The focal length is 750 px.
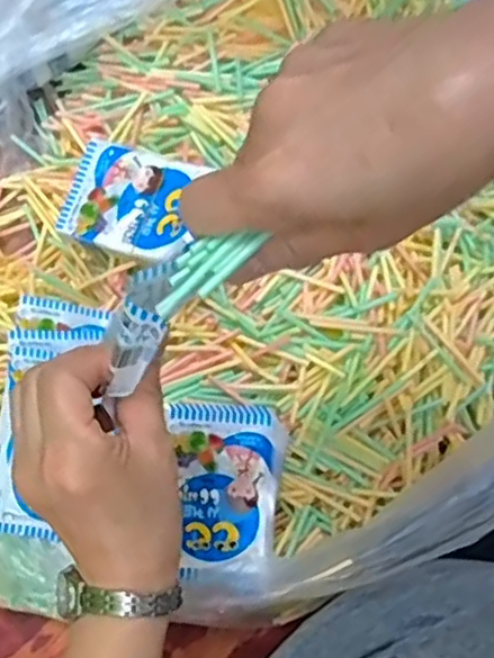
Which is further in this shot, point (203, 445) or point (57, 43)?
point (57, 43)

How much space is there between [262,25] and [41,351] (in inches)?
13.25

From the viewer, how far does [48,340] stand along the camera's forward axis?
47.0 centimetres

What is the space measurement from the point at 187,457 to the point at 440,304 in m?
0.198

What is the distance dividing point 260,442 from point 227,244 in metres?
0.215

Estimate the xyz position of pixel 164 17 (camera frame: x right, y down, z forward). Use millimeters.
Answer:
(-67, -237, 608)

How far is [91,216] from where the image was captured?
1.677 ft

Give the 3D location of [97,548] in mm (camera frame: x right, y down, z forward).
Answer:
(-65, 95, 309)

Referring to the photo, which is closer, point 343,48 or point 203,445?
point 343,48

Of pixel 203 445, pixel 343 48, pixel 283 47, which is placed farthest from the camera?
pixel 283 47

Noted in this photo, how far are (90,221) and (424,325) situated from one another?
233 mm

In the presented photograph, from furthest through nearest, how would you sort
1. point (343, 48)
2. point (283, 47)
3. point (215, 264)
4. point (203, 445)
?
point (283, 47)
point (203, 445)
point (215, 264)
point (343, 48)

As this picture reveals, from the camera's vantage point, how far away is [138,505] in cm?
30.6

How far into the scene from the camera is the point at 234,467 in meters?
0.470

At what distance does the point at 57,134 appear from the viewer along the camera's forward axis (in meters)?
0.589

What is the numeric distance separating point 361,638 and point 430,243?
0.266m

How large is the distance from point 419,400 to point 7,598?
30.3cm

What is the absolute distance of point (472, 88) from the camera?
0.769 feet

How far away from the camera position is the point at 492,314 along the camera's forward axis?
541 millimetres

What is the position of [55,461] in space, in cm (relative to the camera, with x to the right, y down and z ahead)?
(-7.7, 5.4, 29.0)

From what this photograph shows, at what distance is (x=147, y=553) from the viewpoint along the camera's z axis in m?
0.314

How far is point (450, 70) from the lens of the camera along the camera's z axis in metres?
0.235

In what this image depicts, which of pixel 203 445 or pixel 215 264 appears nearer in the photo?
pixel 215 264
